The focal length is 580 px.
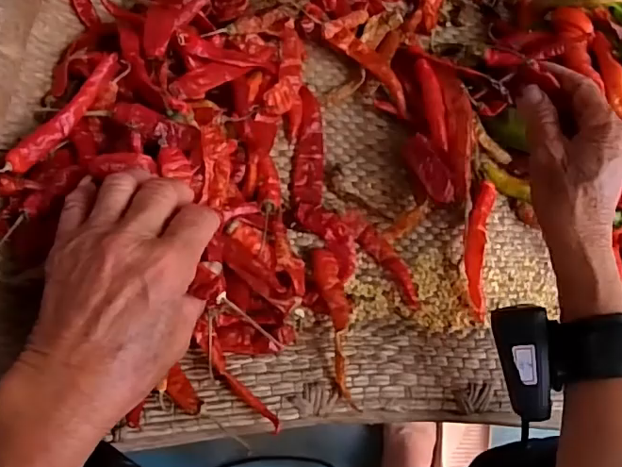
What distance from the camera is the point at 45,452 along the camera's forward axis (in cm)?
21.5

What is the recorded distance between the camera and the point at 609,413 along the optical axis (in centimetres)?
28.3

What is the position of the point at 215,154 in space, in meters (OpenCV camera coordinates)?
(-0.057, -0.049, 0.347)

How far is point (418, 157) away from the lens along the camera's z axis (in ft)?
1.418

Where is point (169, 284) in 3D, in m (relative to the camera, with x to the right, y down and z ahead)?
(-0.063, 0.022, 0.254)

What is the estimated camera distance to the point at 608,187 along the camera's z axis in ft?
1.020

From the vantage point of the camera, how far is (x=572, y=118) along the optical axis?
1.141ft

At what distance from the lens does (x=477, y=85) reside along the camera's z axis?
45.7 cm

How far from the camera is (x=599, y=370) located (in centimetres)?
29.3

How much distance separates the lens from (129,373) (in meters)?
0.240

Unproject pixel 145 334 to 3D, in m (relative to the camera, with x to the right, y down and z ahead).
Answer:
(-0.074, 0.043, 0.246)

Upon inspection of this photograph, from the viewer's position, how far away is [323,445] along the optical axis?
0.731 meters
